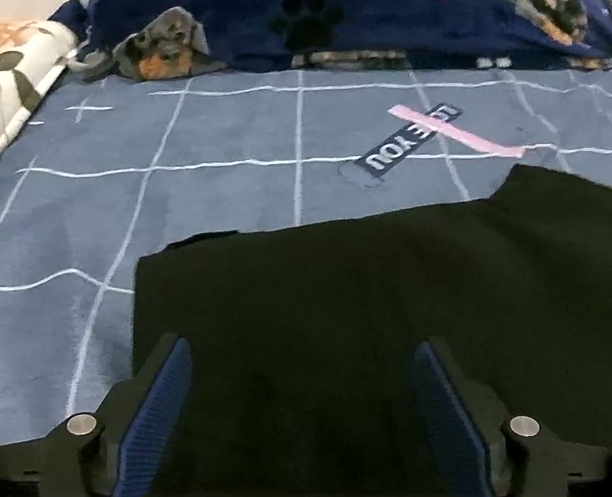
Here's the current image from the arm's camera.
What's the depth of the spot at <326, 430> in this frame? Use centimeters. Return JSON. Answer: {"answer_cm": 15.3}
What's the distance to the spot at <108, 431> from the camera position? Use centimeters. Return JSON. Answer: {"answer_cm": 7.0}
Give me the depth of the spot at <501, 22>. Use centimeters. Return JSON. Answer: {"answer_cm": 40.1}
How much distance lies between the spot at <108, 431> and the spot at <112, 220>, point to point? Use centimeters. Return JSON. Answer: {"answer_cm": 25.0}
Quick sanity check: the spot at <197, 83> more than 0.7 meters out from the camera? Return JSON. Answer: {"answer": false}
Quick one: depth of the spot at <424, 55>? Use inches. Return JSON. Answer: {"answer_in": 16.7}
